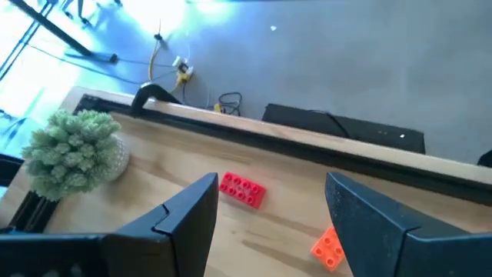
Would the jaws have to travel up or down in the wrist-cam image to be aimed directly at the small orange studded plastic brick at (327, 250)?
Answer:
Down
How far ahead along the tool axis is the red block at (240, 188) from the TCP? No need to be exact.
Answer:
0.22 meters
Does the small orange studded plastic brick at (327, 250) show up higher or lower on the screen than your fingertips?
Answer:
Lower
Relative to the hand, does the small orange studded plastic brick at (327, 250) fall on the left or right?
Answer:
Right
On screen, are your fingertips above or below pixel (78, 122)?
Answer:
Below
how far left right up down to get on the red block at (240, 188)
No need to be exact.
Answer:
0.03 meters to the left, 0.14 meters down
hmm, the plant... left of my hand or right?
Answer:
Left
